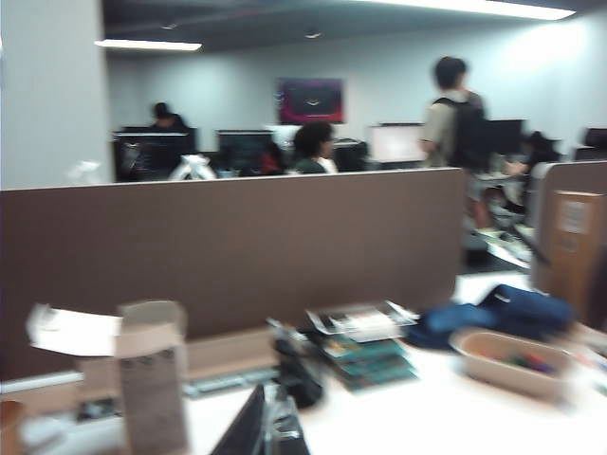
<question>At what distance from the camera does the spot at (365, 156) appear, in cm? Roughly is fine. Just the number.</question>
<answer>384</answer>
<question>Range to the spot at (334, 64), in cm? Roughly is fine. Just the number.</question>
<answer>507</answer>
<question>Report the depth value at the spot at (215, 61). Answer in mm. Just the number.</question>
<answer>5041</answer>
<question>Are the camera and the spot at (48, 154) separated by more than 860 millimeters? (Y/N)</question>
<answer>Y</answer>
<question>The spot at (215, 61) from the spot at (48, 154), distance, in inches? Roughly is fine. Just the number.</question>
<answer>144</answer>
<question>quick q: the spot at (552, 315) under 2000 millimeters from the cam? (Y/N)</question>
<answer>Y</answer>
